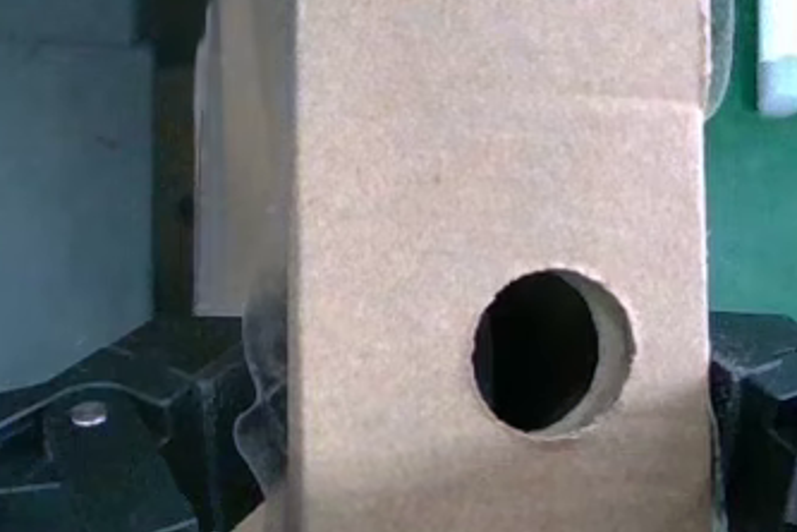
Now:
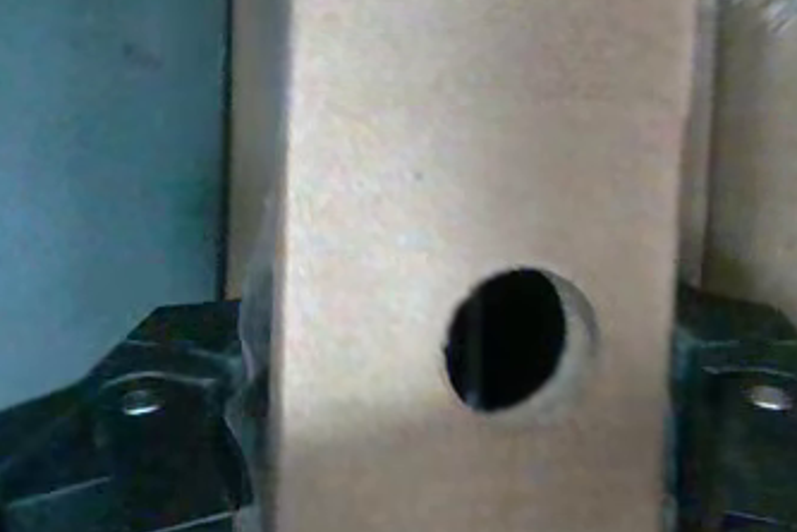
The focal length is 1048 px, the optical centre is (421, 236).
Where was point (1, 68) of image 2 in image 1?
[25, 153]
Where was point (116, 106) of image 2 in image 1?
[90, 172]
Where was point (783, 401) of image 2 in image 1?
on the gripper
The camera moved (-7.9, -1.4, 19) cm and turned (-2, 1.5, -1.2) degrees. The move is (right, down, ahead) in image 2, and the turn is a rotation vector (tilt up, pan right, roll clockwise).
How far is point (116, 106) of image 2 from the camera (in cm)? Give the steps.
In image 1: (90, 172)
Lens distortion: small
Without the rotation = (90, 172) rotated by (2, -1.5, 1.2) degrees = (60, 127)
Shift in x = 60 - 116 = -56 px
Pixels from centre = 60 - 421 = -361 px
Depth = (focal length · move right - pixels from centre · move ahead) / shift = (1048 · (-7.9) - (-361) · 19) / (-56) = (-8279.2 - (-6859)) / (-56) = -1420.2 / (-56) = 25.4 cm
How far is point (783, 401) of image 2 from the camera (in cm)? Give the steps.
In image 1: it moves with the camera, so can't triangulate
Depth by eye ≈ 11.7 cm
